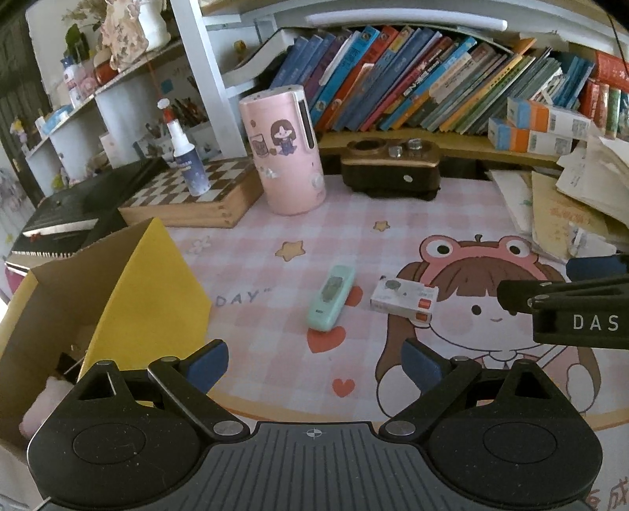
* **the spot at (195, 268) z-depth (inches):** 14.0
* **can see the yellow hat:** Nope
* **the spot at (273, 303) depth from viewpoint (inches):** 11.4
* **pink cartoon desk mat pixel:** (275, 243)
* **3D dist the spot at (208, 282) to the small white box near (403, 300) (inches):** 8.6
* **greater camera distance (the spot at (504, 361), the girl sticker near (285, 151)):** girl sticker near (285, 151)
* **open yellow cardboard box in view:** Yep
